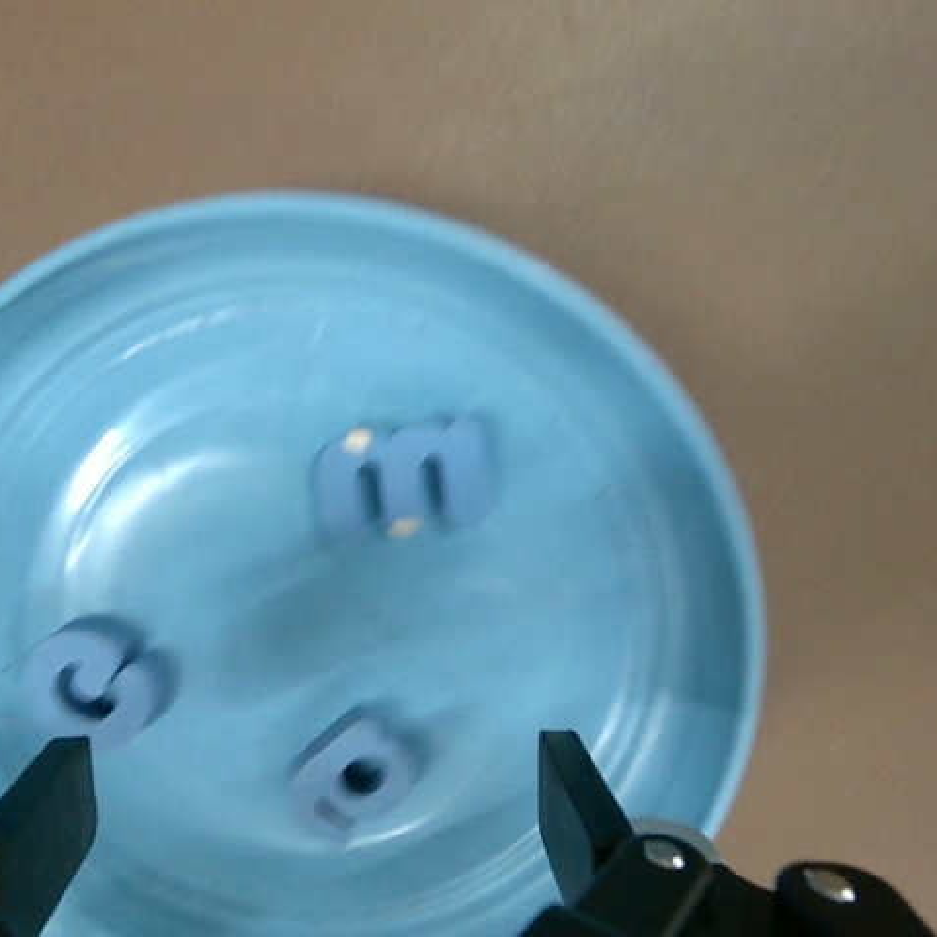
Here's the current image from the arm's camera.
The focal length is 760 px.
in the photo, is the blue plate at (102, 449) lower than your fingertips No.
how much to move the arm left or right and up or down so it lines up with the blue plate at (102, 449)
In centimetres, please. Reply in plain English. Before approaching the blue plate, the arm must first move 5.0 cm left and 6.3 cm up.
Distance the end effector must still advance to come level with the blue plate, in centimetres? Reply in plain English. The approach-axis offset between the TCP and the blue plate is 1.8 cm.
